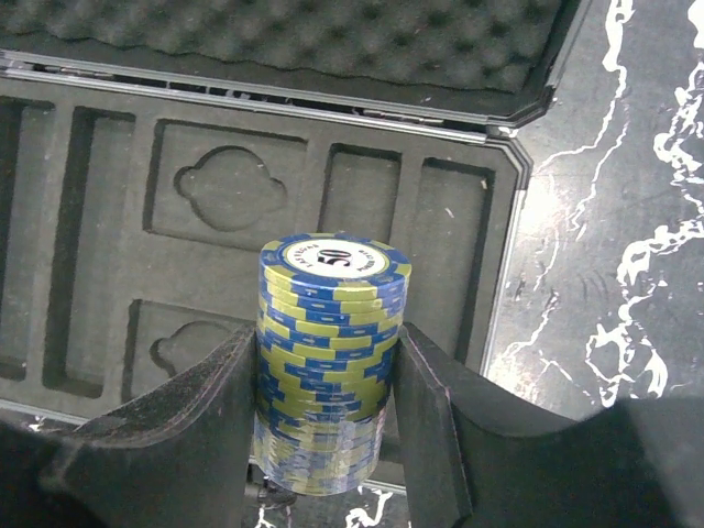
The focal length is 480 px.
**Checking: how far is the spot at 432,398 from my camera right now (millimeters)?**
~85 millimeters.

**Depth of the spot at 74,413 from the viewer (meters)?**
~0.284 meters.

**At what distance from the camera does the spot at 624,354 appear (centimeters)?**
~31.2 centimeters.

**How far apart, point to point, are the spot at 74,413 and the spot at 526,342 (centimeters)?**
~29.0 centimeters.

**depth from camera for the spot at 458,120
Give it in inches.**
~10.0 inches.

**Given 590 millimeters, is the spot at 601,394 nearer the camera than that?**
Yes.

